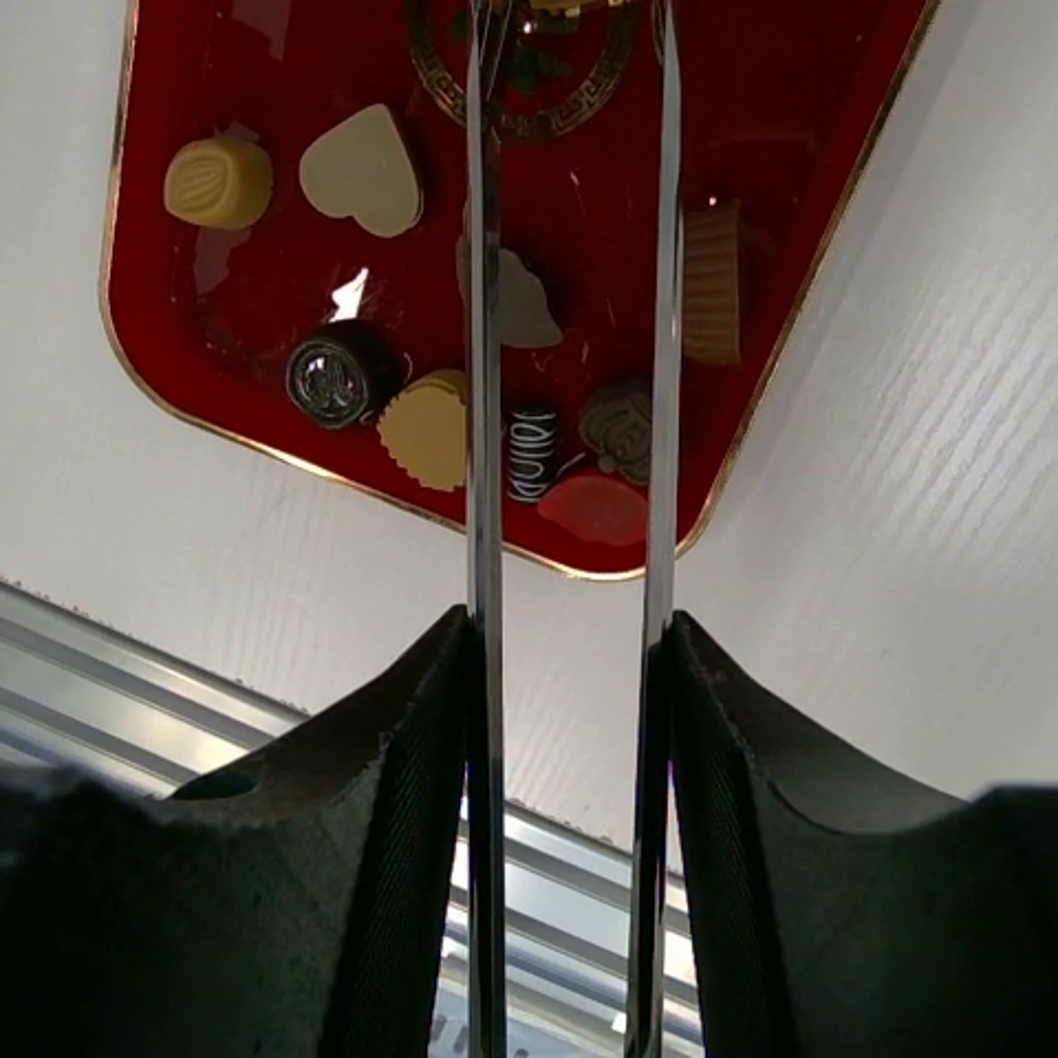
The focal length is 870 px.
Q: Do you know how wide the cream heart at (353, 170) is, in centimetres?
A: I'd say 2.6 cm.
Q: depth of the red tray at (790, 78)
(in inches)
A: Close to 7.5 in.
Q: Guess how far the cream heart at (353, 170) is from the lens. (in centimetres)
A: Roughly 20.2 cm.
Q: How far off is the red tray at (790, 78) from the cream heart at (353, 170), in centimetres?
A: 10.2 cm
